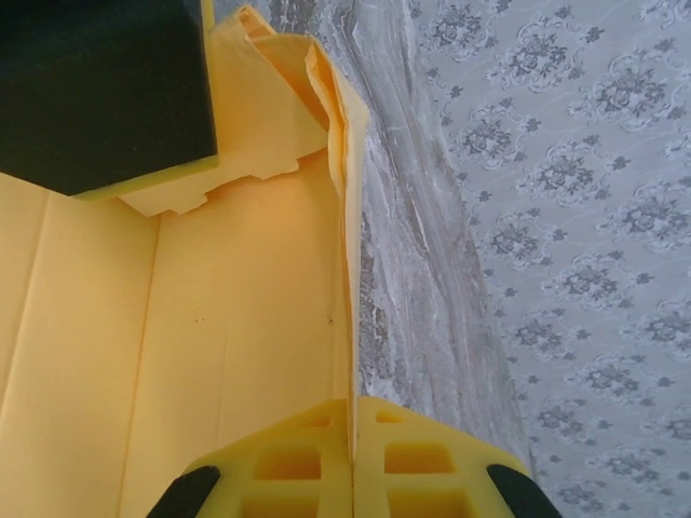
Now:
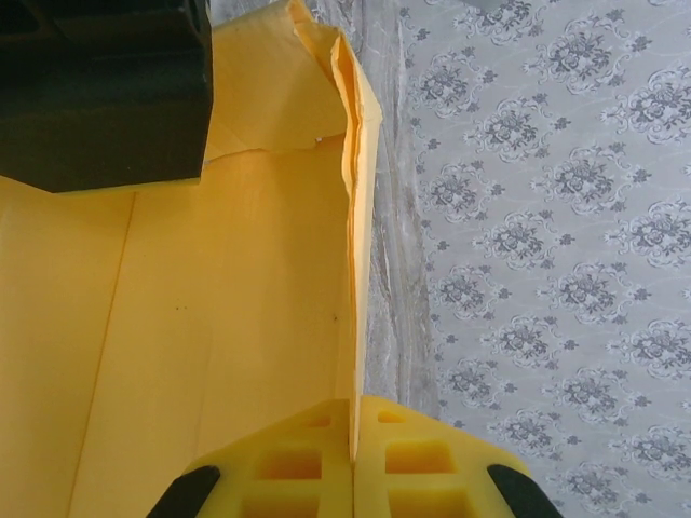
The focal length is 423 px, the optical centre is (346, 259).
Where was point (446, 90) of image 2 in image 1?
[459, 30]
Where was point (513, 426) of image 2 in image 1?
[593, 375]
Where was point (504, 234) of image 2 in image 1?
[548, 171]
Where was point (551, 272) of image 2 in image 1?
[608, 202]
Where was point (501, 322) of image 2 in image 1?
[561, 265]
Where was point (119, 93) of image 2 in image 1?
moved
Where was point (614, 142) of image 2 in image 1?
[661, 40]
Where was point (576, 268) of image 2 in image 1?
[636, 192]
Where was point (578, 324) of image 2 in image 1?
[649, 254]
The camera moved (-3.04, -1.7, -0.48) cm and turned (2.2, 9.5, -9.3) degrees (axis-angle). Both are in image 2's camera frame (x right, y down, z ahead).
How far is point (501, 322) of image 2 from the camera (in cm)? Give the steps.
Match in image 1: (561, 265)
Lens distortion: small
Without the rotation = (561, 265) rotated by (-2.2, -9.5, 9.3) degrees = (475, 307)
Shift in x = 475 - 501 = -26 px
Pixels from centre = 475 - 346 = 129 px
Depth = (focal length · move right - pixels from centre · move ahead) / shift = (423 · (-3.04) - 129 · (-0.48)) / (-26) = (-1285.92 - (-61.92)) / (-26) = -1224 / (-26) = 47.1 cm
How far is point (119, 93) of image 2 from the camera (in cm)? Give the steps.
Match in image 1: it moved, so can't triangulate
Depth ≈ 7.3 cm
